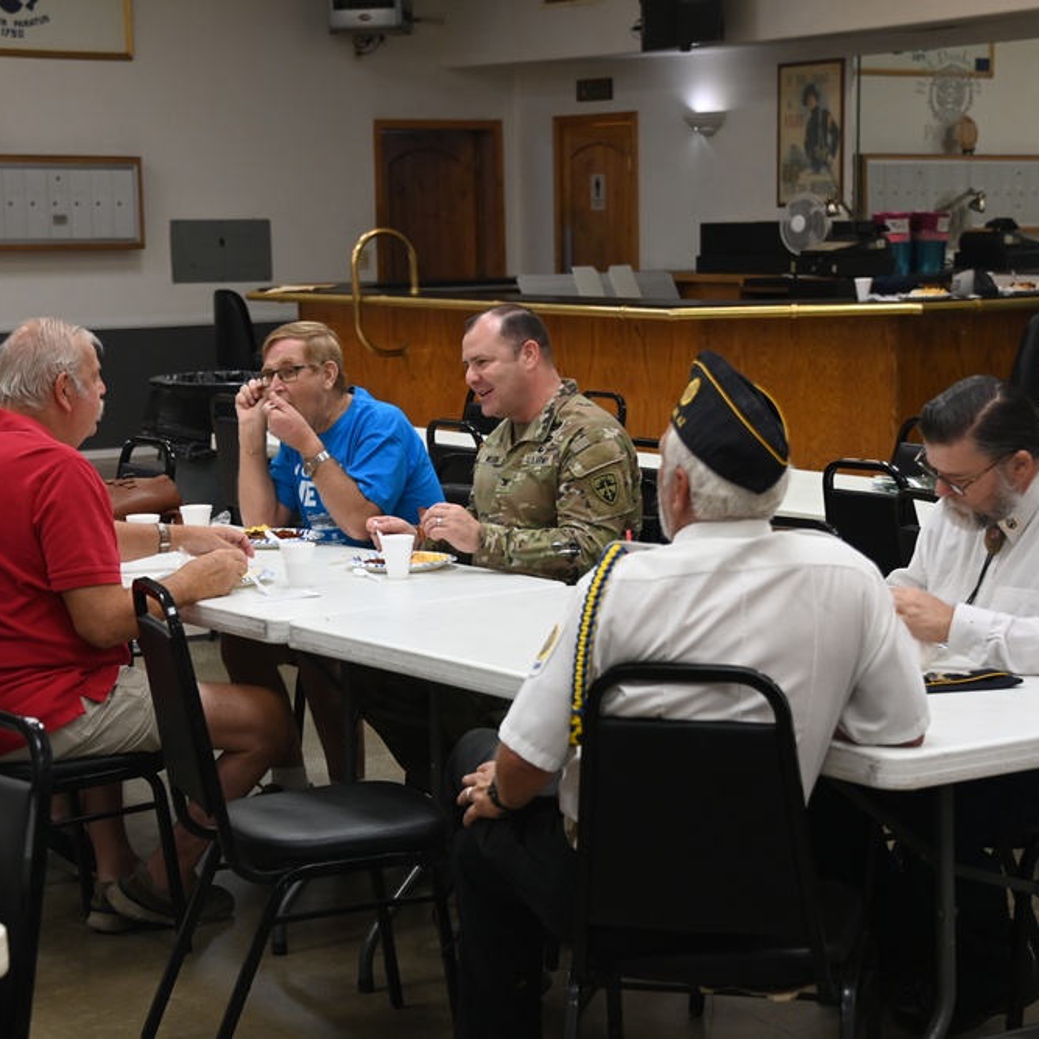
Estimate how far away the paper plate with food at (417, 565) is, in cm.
392.3
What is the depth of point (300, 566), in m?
3.717
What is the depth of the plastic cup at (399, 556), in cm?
380.9
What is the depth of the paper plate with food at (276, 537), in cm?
440.4
